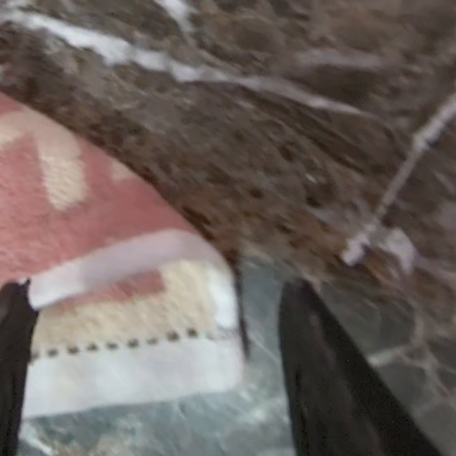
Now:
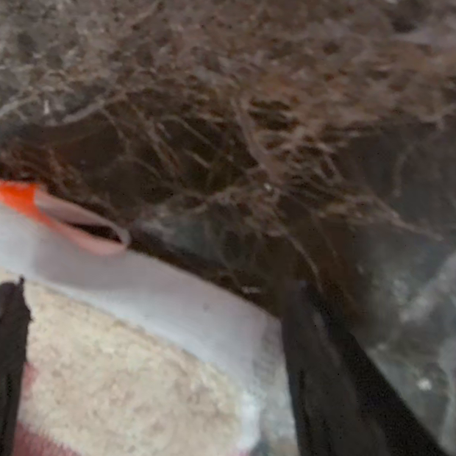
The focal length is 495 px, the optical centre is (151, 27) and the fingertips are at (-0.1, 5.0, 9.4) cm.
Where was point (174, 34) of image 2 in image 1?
[145, 130]
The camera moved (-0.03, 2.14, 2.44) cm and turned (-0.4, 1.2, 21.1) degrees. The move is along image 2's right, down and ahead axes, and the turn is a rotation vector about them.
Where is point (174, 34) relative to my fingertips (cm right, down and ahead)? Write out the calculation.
Match in image 1: (145, 130)
Lens distortion: small, but non-square pixels can throw off triangulation
Estimated depth ≈ 9.9 cm
Right of the camera = (x - centre x) · depth / focal length = (174 - 151) · 9.9 / 495 = 0.5 cm
Down from the camera = (y - centre y) · depth / focal length = (34 - 27) · 9.9 / 495 = 0.1 cm
Offset = (right, down, depth) - fingertips = (0.5, 0.1, 9.9) - (-0.1, 5.0, 9.4) = (0.6, -4.9, 0.5) cm
Would the fingertips close on that exact spot? no
